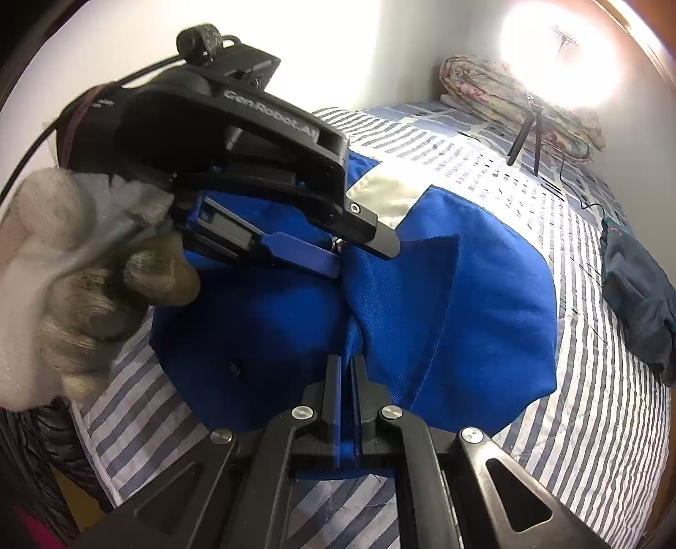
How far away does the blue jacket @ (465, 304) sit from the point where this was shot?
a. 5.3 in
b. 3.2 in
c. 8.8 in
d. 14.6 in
a

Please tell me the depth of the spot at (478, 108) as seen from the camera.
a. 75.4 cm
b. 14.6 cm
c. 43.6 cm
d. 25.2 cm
a

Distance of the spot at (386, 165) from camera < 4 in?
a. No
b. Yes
a

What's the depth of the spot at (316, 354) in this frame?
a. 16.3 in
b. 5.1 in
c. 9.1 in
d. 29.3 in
b

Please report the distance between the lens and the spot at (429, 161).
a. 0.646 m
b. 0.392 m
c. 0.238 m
b

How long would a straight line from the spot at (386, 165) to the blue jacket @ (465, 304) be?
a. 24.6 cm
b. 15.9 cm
b

